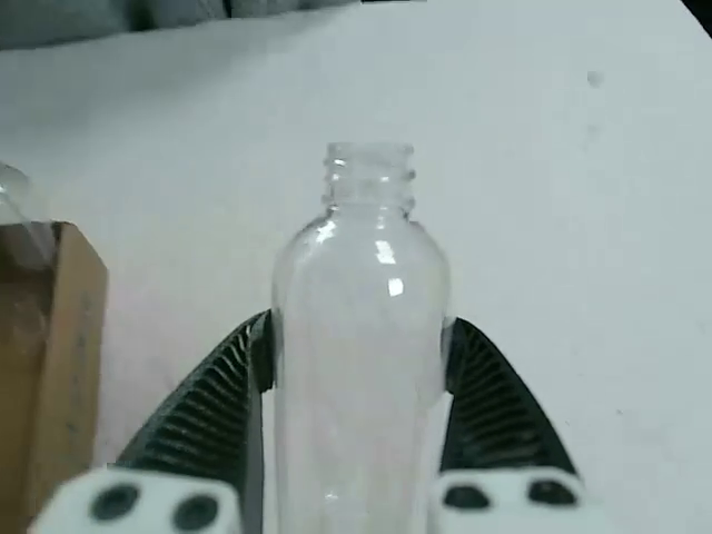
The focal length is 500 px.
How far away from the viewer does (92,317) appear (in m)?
0.30

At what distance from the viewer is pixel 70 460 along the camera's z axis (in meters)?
0.25

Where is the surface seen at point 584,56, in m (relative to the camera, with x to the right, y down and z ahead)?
(0.206, -0.199, 0.475)

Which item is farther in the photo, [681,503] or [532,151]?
[532,151]

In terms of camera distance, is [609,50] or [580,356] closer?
[580,356]

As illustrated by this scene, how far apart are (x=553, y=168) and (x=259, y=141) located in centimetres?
23.2

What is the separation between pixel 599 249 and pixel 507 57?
0.21m

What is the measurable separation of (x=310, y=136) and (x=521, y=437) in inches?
13.56

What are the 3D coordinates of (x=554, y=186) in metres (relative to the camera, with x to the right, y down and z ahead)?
(0.146, -0.063, 0.389)

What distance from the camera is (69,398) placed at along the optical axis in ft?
0.86

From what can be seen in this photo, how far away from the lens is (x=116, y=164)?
37.0 centimetres

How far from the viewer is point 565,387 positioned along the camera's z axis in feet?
1.01

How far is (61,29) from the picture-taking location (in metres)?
0.42

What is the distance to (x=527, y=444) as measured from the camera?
8.7 cm

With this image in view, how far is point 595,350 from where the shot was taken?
321mm

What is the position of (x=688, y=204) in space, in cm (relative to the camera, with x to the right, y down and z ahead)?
(25.0, -4.9, 39.1)

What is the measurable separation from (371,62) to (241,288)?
250mm

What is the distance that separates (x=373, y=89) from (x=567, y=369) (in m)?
0.28

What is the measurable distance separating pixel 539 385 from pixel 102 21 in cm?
45.2

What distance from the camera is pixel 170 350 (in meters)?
0.30

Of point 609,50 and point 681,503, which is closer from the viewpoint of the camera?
point 681,503
